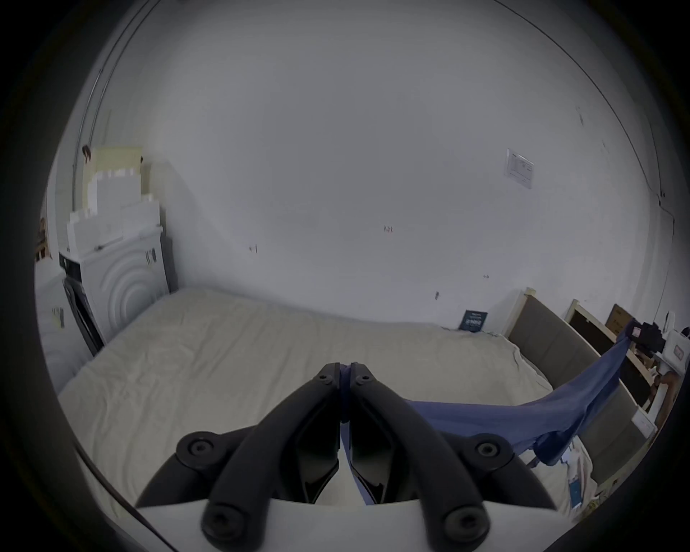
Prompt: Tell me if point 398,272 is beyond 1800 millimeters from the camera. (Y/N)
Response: N

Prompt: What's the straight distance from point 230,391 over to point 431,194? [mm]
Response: My estimate is 1090 millimeters.

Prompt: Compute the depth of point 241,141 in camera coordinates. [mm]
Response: Roughly 766 millimeters.

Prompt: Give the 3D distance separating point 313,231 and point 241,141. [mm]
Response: About 594 millimeters, straight-line.

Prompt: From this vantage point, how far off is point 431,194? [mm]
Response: 826 millimeters, roughly.

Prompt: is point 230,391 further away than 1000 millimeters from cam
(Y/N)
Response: N

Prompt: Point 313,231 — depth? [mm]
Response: About 923 millimeters.

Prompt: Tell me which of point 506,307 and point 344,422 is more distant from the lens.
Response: I think point 506,307.

